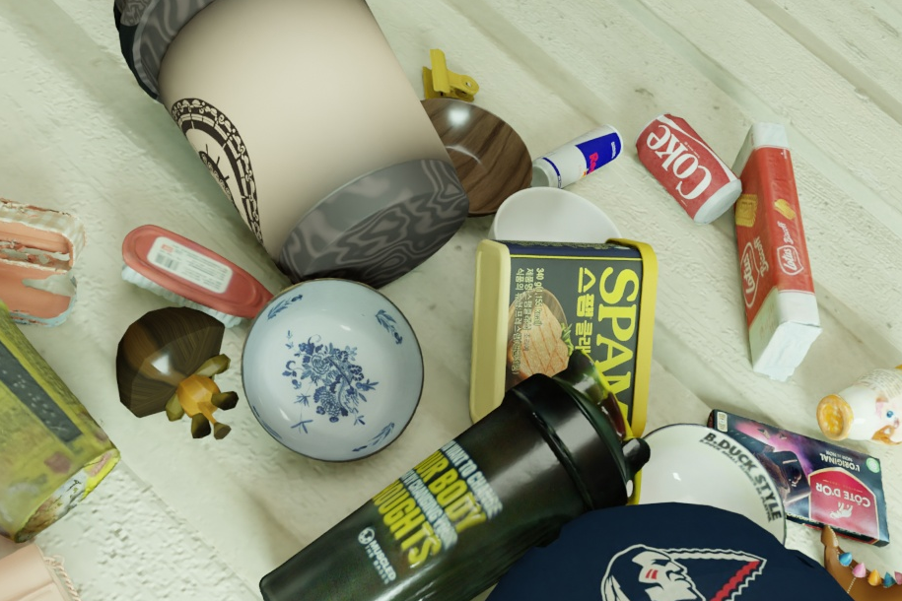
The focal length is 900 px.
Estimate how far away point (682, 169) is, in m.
0.778
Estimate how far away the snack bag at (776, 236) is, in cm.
77.0
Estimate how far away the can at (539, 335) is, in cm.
60.8
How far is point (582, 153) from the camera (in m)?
0.760
